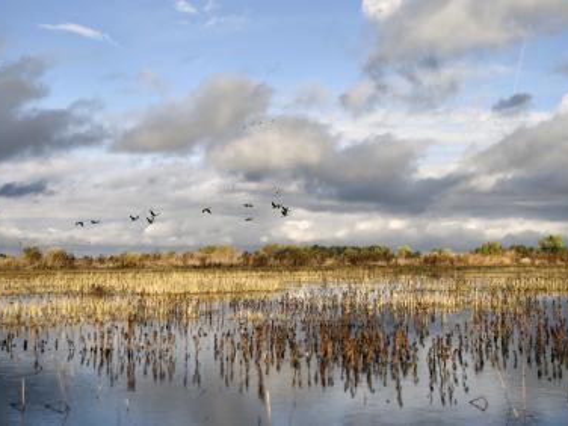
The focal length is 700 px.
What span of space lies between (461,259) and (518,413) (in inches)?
2282

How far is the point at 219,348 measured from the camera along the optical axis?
19127mm

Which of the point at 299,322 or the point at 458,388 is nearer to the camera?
the point at 458,388

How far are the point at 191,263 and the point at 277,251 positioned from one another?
12731mm

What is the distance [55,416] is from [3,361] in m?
5.99

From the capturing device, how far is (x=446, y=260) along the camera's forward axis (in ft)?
228

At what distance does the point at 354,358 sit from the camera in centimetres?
1557

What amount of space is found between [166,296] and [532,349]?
726 inches

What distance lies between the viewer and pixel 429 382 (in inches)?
579

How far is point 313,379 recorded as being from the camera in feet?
50.3

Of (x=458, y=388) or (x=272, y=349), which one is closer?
(x=458, y=388)

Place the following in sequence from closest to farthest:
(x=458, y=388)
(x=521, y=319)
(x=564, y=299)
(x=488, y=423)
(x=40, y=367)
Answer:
(x=488, y=423)
(x=458, y=388)
(x=40, y=367)
(x=521, y=319)
(x=564, y=299)

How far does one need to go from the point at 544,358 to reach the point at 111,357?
35.2 ft

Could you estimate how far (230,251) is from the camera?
6985 cm

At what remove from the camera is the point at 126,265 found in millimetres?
66269

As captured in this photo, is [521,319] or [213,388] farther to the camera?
[521,319]

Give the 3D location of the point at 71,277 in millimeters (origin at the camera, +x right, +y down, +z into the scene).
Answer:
(-14359, 4354, 47601)

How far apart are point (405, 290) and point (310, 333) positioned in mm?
14982

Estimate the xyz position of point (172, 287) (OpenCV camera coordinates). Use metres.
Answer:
(-5.88, 3.97, 37.17)

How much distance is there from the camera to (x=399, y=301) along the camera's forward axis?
94.5 ft

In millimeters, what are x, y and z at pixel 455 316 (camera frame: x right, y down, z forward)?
(6257, 3778, 25394)

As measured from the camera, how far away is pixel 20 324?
24.3 m

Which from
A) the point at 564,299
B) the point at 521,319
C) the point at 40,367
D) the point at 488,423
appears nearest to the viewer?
the point at 488,423
